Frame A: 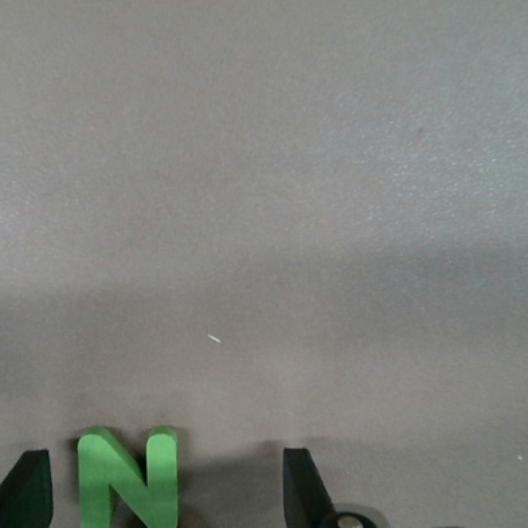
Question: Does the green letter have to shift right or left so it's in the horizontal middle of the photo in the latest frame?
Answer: right

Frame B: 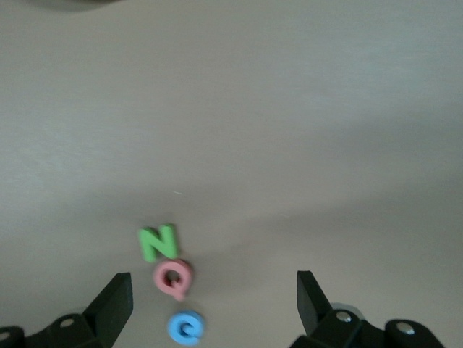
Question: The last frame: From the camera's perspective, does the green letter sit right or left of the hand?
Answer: left

